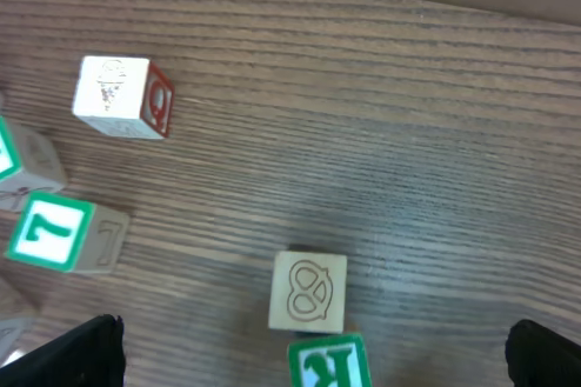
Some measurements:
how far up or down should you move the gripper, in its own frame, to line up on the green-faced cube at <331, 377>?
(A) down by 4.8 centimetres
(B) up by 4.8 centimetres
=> (A)
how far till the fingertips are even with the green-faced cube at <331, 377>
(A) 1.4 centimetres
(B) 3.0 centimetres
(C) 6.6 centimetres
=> (B)
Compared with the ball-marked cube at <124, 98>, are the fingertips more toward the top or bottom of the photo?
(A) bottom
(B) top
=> (A)
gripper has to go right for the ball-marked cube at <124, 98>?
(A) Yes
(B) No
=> (B)
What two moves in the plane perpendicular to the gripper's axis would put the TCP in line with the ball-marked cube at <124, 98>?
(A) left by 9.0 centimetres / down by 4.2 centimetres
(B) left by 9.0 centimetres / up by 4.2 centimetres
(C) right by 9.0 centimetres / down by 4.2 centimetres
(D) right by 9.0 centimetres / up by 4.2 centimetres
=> (B)
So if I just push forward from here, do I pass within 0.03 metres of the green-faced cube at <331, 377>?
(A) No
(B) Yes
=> (A)
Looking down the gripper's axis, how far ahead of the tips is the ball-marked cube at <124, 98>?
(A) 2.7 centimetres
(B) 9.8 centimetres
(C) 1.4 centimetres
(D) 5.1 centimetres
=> (B)
